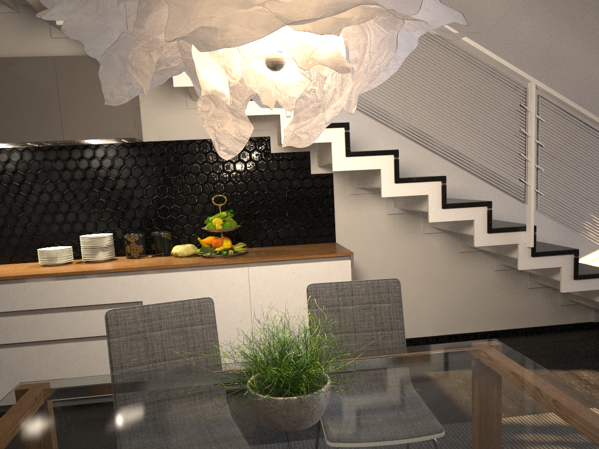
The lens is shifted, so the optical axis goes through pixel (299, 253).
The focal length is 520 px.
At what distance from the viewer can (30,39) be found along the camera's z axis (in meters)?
3.58

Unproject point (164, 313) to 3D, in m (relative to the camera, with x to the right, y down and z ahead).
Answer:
(-0.55, 0.24, 2.09)

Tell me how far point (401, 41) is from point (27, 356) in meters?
2.96

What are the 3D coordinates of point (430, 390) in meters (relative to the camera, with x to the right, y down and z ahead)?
(0.41, 0.43, 1.60)

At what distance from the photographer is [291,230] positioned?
3963mm

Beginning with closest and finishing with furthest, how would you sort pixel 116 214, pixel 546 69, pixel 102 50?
pixel 102 50, pixel 116 214, pixel 546 69

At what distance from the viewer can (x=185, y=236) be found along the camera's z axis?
3871 mm

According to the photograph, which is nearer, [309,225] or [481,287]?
[309,225]

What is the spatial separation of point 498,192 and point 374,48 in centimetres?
322

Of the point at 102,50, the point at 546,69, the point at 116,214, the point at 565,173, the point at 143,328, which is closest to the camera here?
the point at 102,50

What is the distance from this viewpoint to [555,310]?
435 centimetres

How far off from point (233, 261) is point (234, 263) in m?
0.01

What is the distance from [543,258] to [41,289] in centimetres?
317

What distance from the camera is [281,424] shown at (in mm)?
1367

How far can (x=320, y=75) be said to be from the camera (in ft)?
4.19

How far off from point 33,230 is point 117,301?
100 centimetres

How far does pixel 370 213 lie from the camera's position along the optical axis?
159 inches

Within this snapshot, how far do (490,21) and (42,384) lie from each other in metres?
3.89

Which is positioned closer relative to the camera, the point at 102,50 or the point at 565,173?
the point at 102,50

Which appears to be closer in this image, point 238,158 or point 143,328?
point 143,328

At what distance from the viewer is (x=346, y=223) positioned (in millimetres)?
4028

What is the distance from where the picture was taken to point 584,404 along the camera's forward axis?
1.45 metres

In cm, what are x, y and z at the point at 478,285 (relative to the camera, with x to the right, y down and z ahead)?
(146, 26, 423)
